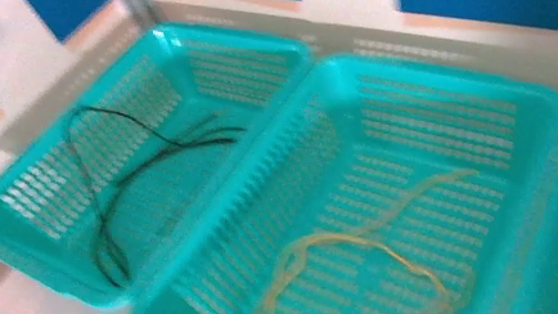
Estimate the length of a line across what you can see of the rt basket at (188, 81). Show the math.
Real size ≈ 34.9 cm
Opposite edges: (31, 275), (223, 30)
Size in pixels = sqrt((223 - 31)^2 + (275 - 30)^2) = 311 px
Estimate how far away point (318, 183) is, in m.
0.563
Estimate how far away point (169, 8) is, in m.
0.716
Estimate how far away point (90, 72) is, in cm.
69.3
